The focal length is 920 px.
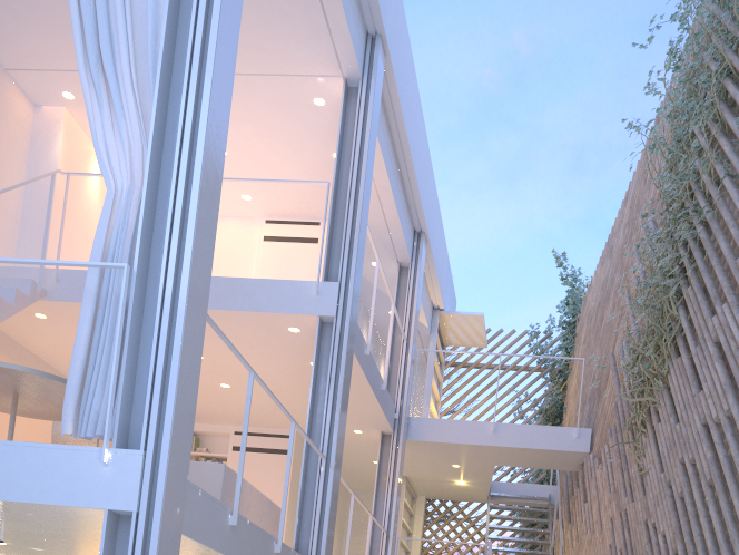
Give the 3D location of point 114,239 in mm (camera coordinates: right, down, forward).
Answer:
(-727, -87, 2905)

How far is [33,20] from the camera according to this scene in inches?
201

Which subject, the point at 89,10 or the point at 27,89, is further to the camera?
the point at 27,89

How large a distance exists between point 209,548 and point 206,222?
0.98m

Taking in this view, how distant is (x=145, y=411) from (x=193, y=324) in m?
0.28

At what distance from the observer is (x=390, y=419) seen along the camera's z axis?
6.14 m

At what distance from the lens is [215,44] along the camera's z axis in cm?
294

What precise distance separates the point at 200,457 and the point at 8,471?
4.12 m

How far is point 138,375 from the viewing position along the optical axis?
2660 millimetres

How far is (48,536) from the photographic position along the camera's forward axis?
3.10 m

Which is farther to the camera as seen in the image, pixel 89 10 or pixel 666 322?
pixel 666 322

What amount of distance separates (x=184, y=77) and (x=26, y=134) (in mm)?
2898

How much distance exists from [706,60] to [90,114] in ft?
7.72

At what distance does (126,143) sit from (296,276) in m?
3.28

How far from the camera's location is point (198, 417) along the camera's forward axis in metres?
6.50

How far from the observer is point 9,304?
460 cm

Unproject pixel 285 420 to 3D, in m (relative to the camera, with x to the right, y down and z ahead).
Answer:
(-0.57, 0.91, 6.32)

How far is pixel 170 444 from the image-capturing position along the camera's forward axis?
2491 mm

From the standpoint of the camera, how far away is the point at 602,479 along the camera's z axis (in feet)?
17.1

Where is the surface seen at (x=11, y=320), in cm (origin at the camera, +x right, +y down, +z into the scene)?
(-188, 24, 522)

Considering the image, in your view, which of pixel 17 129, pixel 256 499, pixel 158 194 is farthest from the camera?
pixel 17 129

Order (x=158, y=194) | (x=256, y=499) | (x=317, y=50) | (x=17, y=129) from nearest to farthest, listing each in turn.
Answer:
(x=158, y=194) → (x=256, y=499) → (x=317, y=50) → (x=17, y=129)
